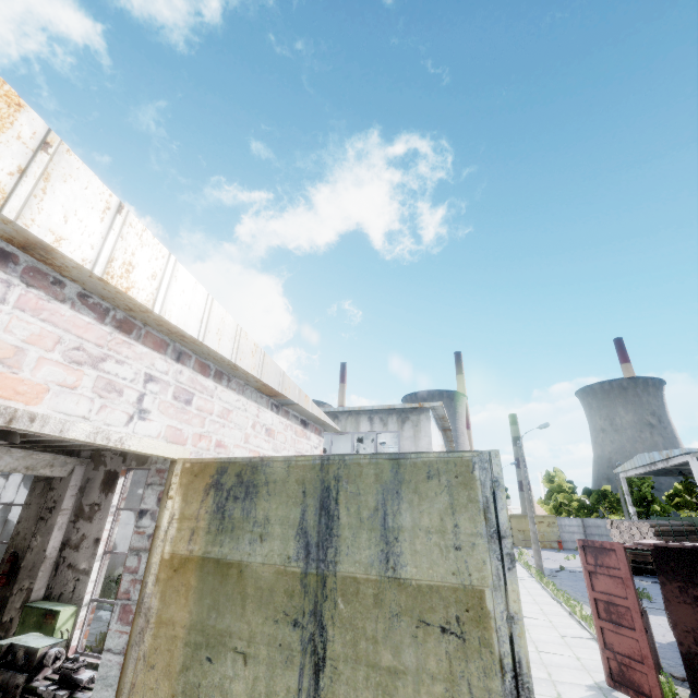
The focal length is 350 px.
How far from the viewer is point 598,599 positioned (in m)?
8.62

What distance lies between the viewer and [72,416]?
2.39 meters

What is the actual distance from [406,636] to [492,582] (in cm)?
58

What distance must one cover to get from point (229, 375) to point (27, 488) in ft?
86.9

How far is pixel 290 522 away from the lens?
2531mm

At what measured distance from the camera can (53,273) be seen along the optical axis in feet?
7.77

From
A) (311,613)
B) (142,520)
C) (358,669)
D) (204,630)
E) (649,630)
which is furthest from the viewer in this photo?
(649,630)

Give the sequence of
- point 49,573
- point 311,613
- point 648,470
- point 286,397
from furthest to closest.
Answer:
point 648,470 → point 49,573 → point 286,397 → point 311,613

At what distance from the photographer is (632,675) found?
767cm

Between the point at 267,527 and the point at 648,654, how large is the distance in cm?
987

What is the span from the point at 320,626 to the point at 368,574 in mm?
439

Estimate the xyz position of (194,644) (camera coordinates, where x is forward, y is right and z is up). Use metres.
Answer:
(2.45, -1.08, -2.07)

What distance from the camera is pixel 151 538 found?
299 centimetres

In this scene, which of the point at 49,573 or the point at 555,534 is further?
the point at 555,534

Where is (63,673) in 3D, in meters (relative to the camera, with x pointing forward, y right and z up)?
(4.74, -3.88, -4.41)

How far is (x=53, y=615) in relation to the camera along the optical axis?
6.14 m

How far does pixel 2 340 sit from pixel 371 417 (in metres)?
15.3

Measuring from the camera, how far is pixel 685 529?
2533 centimetres

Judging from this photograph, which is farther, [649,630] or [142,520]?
[649,630]

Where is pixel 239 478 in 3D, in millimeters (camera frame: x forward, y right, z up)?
(2848, -894, -1055)

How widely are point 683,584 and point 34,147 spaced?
13.7 meters

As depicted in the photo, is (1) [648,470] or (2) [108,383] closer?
(2) [108,383]

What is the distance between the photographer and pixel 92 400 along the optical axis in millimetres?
2529
